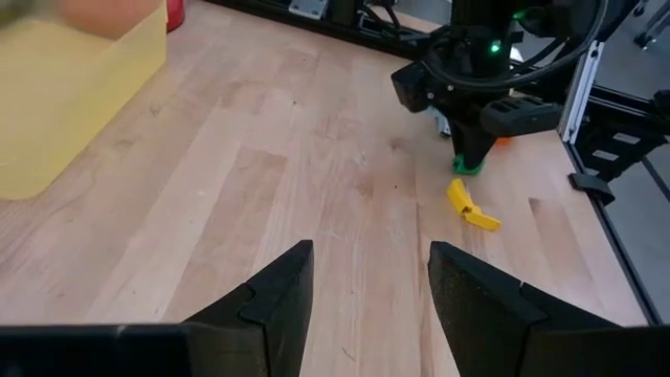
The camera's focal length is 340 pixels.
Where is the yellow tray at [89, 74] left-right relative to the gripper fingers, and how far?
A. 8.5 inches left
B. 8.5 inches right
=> A.
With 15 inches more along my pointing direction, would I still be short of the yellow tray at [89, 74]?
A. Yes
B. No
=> B.
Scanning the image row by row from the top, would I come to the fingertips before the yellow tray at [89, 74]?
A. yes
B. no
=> B.
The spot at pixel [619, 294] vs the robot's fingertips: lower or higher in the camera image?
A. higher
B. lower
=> B.
